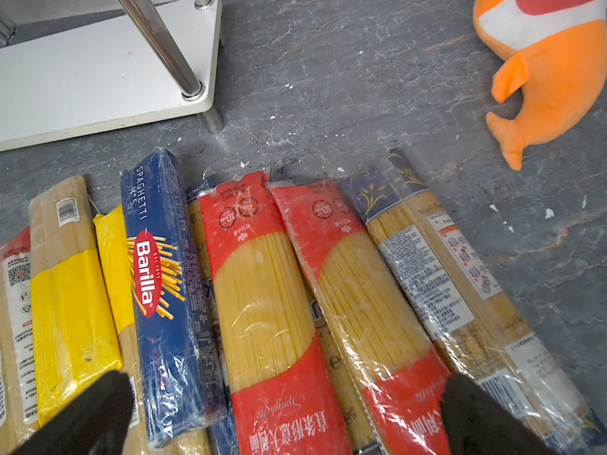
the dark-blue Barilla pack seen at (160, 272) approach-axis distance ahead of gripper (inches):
7.2
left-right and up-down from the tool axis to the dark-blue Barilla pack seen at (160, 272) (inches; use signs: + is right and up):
-4.5, -4.2
